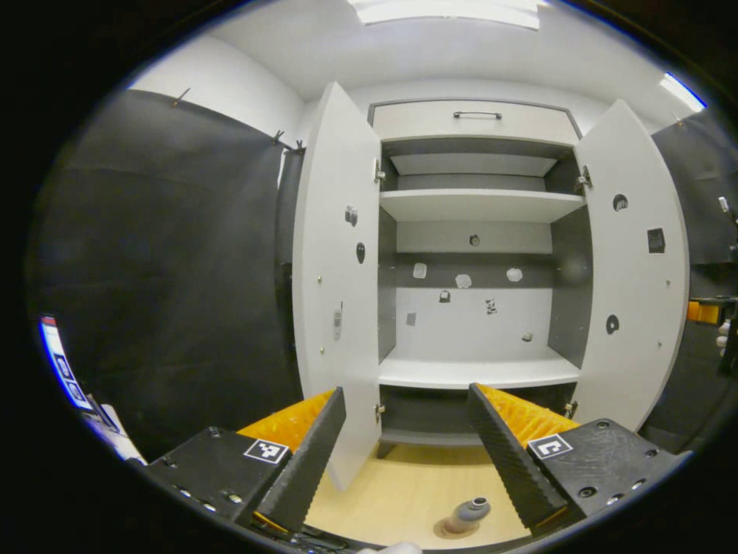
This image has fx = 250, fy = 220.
Measured from the camera, the farther of the spot at column 510, row 235 and the spot at column 281, row 275 is the spot at column 281, row 275.
distance from the spot at column 281, row 275 to the spot at column 407, row 301 is roughly 639 millimetres
Looking at the spot at column 566, row 399 and the spot at column 407, row 301, what sits nearer the lens is the spot at column 566, row 399.
As the crow flies, the spot at column 566, row 399 to the spot at column 554, row 203 is 520 millimetres.
From the viewpoint of this photo, the spot at column 554, row 203 is 412 millimetres away.
